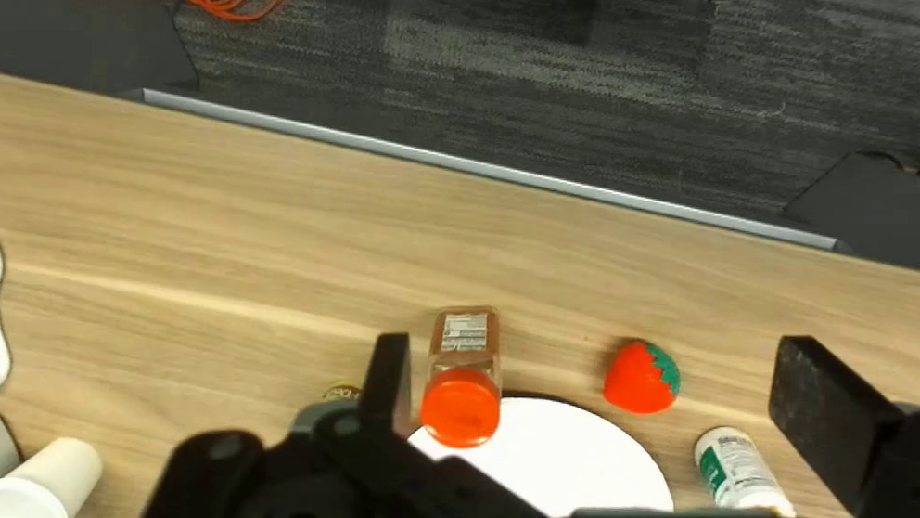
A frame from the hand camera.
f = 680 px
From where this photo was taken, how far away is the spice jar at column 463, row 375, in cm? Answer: 36.8 cm.
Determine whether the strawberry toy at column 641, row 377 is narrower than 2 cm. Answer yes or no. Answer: No.
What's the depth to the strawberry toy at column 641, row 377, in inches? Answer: 17.0 in.
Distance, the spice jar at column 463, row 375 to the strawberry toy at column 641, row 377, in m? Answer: 0.130 m.
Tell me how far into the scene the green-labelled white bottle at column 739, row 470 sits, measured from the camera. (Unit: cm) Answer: 43.3 cm.
